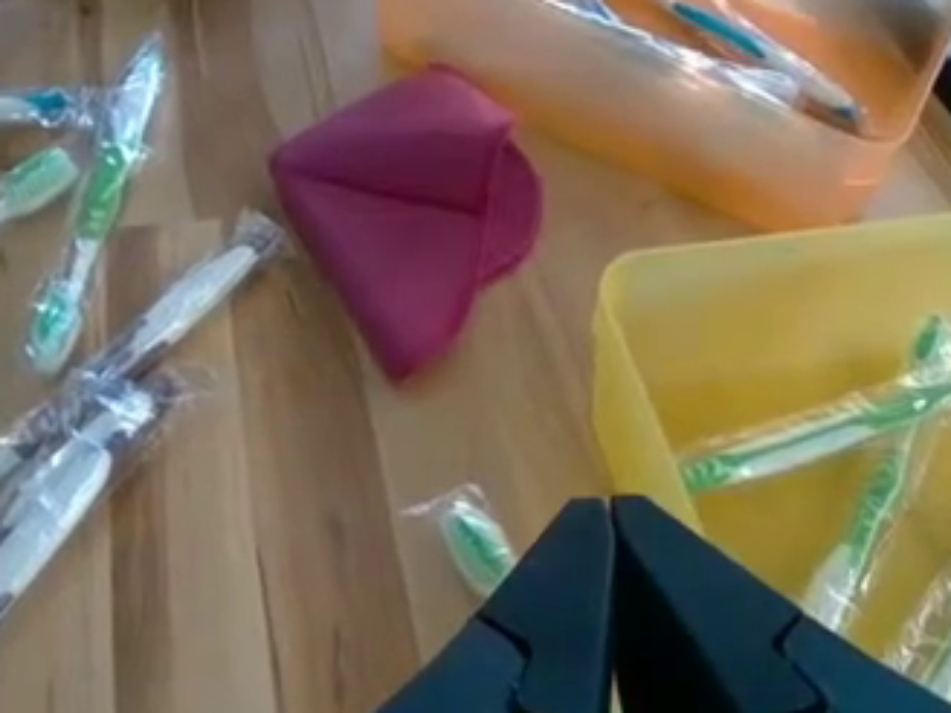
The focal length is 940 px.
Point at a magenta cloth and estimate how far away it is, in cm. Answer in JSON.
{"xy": [407, 181], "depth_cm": 37.8}
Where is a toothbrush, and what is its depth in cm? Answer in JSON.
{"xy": [137, 94], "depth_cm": 41.1}
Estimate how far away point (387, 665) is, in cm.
28.2
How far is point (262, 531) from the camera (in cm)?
30.2
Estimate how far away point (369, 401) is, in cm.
33.6
